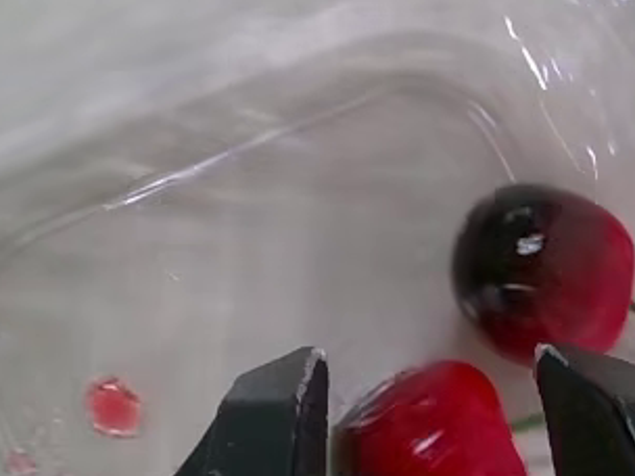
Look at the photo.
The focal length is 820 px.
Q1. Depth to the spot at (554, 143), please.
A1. 0.155 m

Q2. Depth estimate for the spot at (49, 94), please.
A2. 0.148 m

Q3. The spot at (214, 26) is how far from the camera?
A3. 0.154 m

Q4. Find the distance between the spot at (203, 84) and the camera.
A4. 0.151 m

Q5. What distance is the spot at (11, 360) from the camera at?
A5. 0.136 m

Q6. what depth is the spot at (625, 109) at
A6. 0.159 m

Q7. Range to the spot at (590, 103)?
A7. 0.158 m

